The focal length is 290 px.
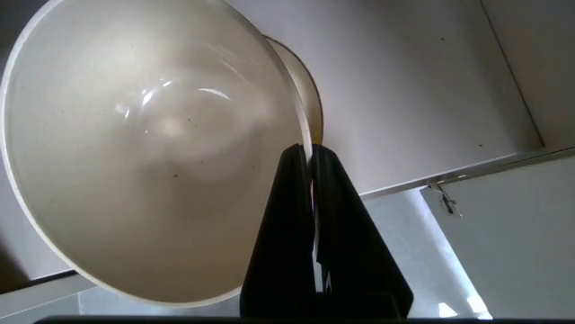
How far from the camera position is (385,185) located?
205mm

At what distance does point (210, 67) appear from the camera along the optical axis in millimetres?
174

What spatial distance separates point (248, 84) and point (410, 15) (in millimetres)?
122

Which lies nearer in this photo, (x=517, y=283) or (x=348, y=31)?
(x=348, y=31)

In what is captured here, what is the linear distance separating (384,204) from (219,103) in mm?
499

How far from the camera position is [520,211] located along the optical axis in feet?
0.720

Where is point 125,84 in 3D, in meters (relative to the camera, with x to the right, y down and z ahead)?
(-0.098, -0.047, 0.177)

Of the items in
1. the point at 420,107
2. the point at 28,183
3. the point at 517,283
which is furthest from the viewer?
the point at 517,283

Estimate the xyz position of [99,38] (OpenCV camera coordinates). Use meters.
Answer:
(-0.098, -0.064, 0.153)

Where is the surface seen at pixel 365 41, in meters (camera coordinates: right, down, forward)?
(0.055, -0.083, 0.204)

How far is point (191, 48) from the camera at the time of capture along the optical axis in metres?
0.165

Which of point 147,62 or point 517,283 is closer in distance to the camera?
point 147,62

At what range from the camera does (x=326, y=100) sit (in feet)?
0.685

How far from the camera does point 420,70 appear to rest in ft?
0.644

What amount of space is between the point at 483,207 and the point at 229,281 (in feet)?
0.838

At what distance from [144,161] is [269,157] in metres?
0.087

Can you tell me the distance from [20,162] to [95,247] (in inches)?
2.28

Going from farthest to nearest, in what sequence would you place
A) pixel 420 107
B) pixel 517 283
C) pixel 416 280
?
pixel 416 280 > pixel 517 283 > pixel 420 107

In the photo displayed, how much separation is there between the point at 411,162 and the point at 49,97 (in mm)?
220

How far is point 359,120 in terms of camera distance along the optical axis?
20.4 centimetres

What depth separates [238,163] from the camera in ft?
0.626

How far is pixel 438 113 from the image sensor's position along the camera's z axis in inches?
7.67

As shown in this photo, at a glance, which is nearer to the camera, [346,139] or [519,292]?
[346,139]
